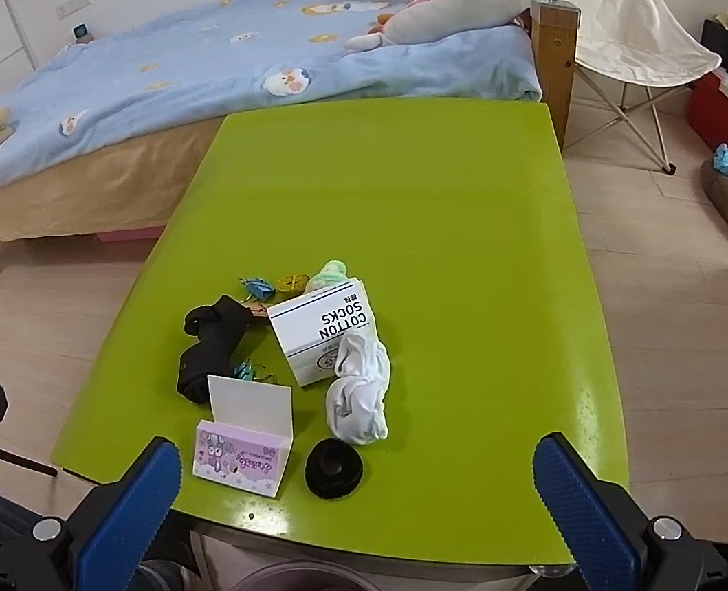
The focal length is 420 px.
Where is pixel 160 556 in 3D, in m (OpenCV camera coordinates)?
(-0.295, 0.375, 0.474)

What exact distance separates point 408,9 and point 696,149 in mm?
1248

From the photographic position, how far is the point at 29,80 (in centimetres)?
122.2

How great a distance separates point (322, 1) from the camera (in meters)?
1.156

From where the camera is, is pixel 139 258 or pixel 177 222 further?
pixel 139 258

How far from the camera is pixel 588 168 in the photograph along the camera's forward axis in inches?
42.03

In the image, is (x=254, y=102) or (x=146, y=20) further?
(x=146, y=20)

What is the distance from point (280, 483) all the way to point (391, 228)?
0.823 feet

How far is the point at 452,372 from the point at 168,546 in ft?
1.682

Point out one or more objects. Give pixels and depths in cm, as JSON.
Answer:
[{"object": "blue-blanketed bed", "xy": [190, 62], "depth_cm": 88.9}, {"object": "plush toy", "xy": [465, 3], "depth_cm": 55.9}]

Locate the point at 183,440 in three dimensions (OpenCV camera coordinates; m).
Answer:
(-0.134, 0.106, 0.281)

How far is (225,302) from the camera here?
0.311m

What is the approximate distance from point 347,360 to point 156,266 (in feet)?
0.872

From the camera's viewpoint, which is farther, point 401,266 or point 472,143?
point 472,143

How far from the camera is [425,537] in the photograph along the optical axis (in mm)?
222

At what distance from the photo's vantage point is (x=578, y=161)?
1093mm

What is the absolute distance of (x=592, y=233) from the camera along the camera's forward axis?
2.940 feet

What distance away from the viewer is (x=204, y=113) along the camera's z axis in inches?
25.96
